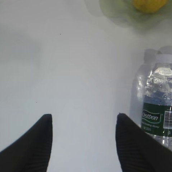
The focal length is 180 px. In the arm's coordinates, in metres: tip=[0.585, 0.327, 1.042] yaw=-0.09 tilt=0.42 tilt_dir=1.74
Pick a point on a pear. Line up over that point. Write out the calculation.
Pear: pixel (149, 5)
Going straight down, the gripper lands at: (96, 99)
Error right in the image ≈ 0.099 m
Error up in the image ≈ 0.178 m
Image right, in the arm's axes = (cos(yaw), sin(yaw)) = (cos(-0.09), sin(-0.09)) = (0.996, -0.090)
Image up, in the arm's axes = (-sin(yaw), cos(yaw)) = (0.090, 0.996)
Move = error right × image right + error up × image up = 0.099 × (0.996, -0.090) + 0.178 × (0.090, 0.996) = (0.115, 0.168) m
New position = tip + move = (0.585, 0.327) + (0.115, 0.168) = (0.700, 0.495) m
Length of the move = √(0.115² + 0.168²) = 0.204 m
Already lined up (within 0.02 m)? 0.204 ≥ 0.02, so no
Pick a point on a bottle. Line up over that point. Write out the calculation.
Bottle: pixel (159, 104)
Going straight down, the gripper lands at: (96, 99)
Error right in the image ≈ 0.114 m
Error up in the image ≈ -0.003 m
Image right, in the arm's axes = (cos(yaw), sin(yaw)) = (cos(-0.09), sin(-0.09)) = (0.996, -0.090)
Image up, in the arm's axes = (-sin(yaw), cos(yaw)) = (0.090, 0.996)
Move = error right × image right + error up × image up = 0.114 × (0.996, -0.090) + (-0.003) × (0.090, 0.996) = (0.113, -0.013) m
New position = tip + move = (0.585, 0.327) + (0.113, -0.013) = (0.698, 0.314) m
Length of the move = √(0.113² + (-0.013)²) = 0.114 m
Already lined up (within 0.02 m)? 0.114 ≥ 0.02, so no
